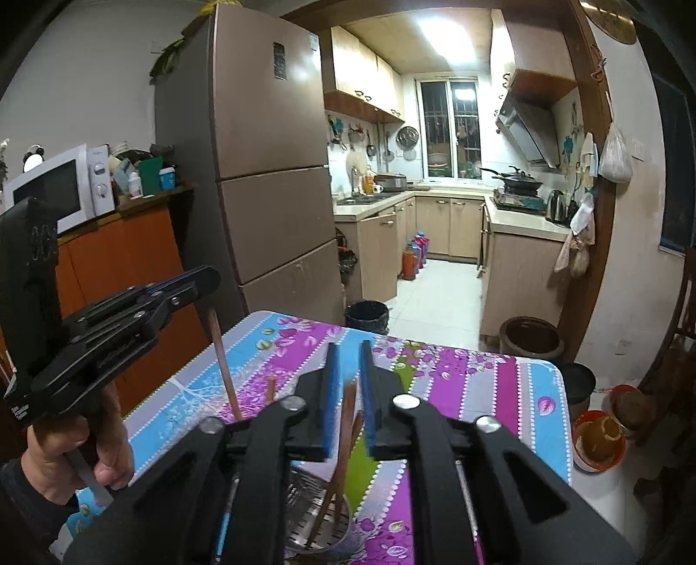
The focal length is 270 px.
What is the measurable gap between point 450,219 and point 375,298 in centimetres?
143.0

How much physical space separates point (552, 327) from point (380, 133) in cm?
285.4

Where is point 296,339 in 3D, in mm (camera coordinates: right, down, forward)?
(-119, 117, 593)

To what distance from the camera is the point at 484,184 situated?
2.745 metres

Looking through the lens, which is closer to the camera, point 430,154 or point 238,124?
point 238,124

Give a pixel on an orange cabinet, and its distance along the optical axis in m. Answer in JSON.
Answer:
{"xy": [131, 270], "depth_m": 0.666}

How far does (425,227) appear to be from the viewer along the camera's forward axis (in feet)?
9.364

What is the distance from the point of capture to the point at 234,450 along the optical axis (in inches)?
2.41

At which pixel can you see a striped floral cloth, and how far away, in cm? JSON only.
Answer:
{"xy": [457, 383], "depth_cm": 42.7}

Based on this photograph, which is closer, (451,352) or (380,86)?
(451,352)

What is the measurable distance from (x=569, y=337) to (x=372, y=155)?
2.711 m

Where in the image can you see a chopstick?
(222, 361)

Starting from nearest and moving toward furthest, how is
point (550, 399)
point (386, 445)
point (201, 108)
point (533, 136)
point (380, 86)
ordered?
point (386, 445) < point (550, 399) < point (201, 108) < point (533, 136) < point (380, 86)

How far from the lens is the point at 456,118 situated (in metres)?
2.591

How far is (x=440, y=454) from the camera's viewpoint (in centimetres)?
5.6

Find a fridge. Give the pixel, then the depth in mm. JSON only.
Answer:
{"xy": [270, 174], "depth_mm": 835}

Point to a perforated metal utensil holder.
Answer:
(324, 528)

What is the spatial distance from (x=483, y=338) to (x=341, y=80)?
80.11 inches

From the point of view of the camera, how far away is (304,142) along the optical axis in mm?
937

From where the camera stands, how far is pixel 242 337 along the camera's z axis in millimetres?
609

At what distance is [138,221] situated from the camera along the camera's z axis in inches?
26.14

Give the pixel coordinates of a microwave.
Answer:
(57, 187)

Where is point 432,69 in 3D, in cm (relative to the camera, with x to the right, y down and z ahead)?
(97.1, -255.7, 222.7)
